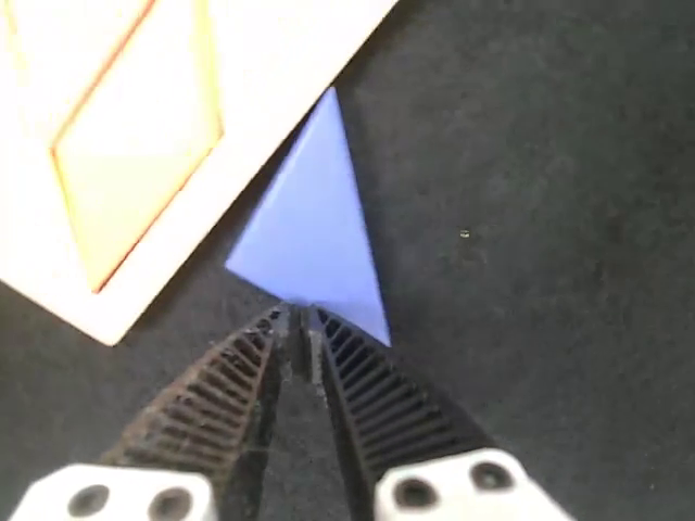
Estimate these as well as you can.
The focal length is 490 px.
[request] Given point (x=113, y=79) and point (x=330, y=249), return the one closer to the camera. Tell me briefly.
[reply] Point (x=113, y=79), I think.
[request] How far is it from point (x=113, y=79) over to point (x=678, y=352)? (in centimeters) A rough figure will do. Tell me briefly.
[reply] Close to 17 cm.
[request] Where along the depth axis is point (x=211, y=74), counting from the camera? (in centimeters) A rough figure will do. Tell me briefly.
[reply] Its depth is about 11 cm.
